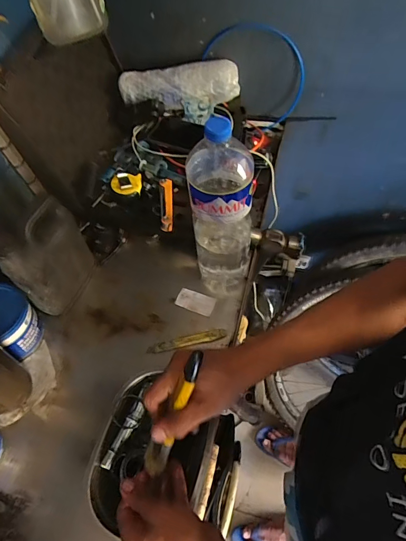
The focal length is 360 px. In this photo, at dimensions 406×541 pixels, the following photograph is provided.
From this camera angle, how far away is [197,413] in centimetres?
39.0

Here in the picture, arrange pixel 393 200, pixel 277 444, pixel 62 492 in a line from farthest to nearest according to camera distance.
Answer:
pixel 277 444 → pixel 393 200 → pixel 62 492

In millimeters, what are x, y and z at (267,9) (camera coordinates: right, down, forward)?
(110, -445, 622)

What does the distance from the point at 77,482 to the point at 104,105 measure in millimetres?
693

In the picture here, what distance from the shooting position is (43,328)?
0.62m

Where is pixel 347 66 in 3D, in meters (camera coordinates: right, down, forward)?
(0.283, -0.400, 0.716)

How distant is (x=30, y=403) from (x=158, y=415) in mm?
284

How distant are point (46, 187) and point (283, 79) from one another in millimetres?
554

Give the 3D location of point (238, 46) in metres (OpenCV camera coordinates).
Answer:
(0.071, -0.457, 0.743)

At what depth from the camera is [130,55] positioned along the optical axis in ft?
2.78

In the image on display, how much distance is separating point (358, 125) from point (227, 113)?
1.044 ft

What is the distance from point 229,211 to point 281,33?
44.1 cm

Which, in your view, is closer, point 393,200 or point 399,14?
point 399,14

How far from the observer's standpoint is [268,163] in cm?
73.2

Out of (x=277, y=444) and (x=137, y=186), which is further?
(x=277, y=444)

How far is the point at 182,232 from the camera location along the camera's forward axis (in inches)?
26.16

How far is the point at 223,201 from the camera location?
460 millimetres

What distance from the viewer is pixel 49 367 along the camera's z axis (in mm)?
590

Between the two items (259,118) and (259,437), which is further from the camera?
(259,437)

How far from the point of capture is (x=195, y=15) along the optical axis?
709 mm

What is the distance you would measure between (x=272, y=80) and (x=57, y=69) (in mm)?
450

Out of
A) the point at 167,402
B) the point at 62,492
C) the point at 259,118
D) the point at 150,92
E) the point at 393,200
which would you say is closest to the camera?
the point at 167,402

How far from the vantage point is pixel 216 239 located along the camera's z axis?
64.6 centimetres
